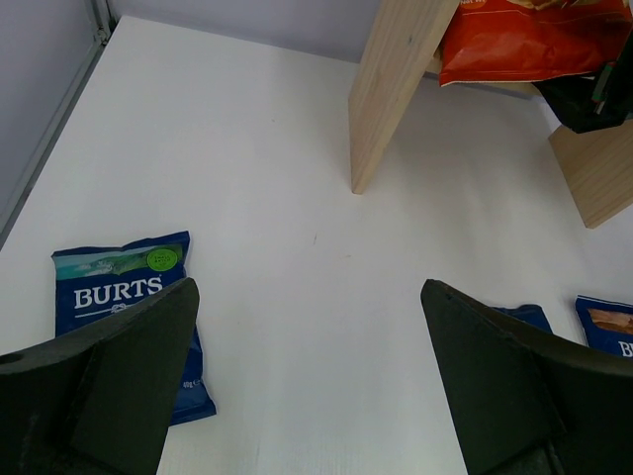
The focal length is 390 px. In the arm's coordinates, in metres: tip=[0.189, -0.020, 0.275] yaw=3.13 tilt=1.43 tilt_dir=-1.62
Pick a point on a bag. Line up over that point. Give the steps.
Bag: pixel (102, 281)
Going straight down, the gripper lands at: (258, 405)
Error right in the image ≈ -0.163 m
Error up in the image ≈ 0.102 m
Image right, in the arm's axes = (cos(yaw), sin(yaw)) = (cos(3.13), sin(3.13)) = (-1.000, 0.012)
Image up, in the arm's axes = (-sin(yaw), cos(yaw)) = (-0.012, -1.000)
Move = error right × image right + error up × image up = -0.163 × (-1.000, 0.012) + 0.102 × (-0.012, -1.000) = (0.162, -0.104) m
Target = tip + move = (0.189, -0.020) + (0.162, -0.104) = (0.351, -0.124) m
Distance to move = √(0.162² + (-0.104)²) = 0.193 m
Already lined up (within 0.02 m)? 0.193 ≥ 0.02, so no
